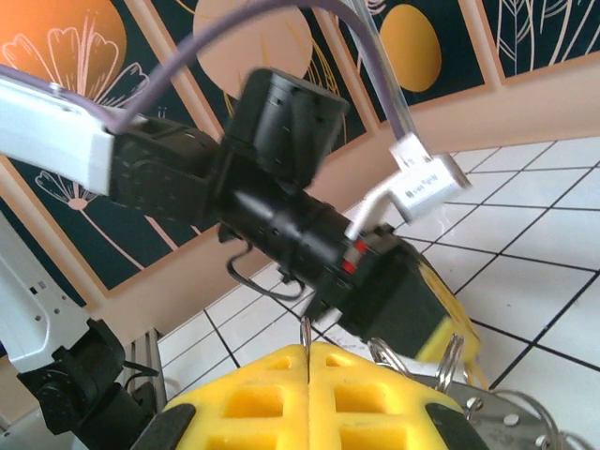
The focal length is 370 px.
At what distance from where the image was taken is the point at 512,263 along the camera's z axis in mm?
391

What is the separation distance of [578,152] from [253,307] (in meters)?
0.539

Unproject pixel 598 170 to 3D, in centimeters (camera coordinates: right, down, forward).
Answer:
(38.0, -7.5, 46.6)

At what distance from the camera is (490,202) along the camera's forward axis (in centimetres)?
52.7

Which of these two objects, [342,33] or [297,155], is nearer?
[297,155]

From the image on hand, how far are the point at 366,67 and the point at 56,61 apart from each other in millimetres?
630

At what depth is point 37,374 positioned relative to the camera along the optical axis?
0.360m

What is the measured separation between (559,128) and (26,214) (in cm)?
92.7

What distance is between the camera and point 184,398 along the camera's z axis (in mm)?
66

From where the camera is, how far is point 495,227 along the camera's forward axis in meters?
0.467

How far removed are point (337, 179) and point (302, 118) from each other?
63.9 cm

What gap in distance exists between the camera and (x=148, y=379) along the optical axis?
535mm

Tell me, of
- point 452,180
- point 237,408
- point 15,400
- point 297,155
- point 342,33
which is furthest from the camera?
point 342,33

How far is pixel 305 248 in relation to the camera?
0.238m

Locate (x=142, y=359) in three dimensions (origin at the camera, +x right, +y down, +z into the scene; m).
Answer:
(-0.266, 0.222, 0.625)

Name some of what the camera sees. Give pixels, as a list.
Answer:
- keyring [306, 328]

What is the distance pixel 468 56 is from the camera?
690 millimetres

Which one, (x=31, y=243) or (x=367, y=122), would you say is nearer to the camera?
(x=31, y=243)
